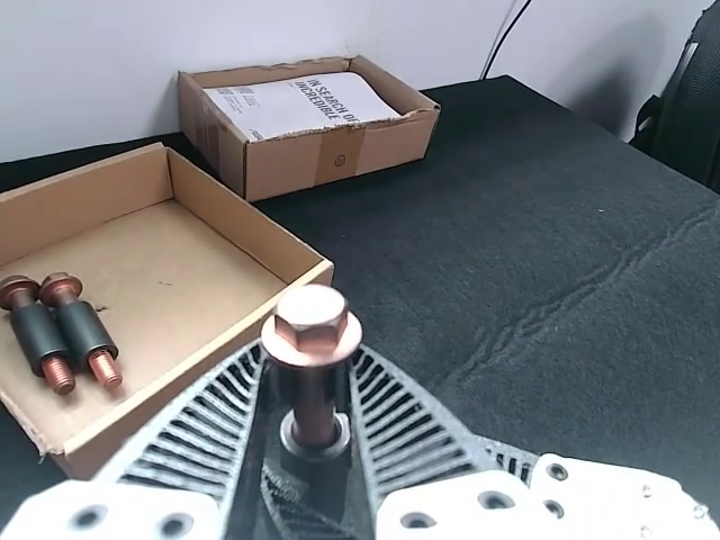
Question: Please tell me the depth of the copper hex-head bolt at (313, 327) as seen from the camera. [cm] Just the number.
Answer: 10.2

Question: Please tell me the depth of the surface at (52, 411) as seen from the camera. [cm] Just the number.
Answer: 23.2

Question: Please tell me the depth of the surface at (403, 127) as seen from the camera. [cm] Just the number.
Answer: 44.7

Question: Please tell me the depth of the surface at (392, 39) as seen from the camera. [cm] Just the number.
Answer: 53.7

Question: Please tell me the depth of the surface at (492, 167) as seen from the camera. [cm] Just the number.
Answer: 52.9

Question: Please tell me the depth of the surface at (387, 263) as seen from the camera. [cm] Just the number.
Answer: 36.8

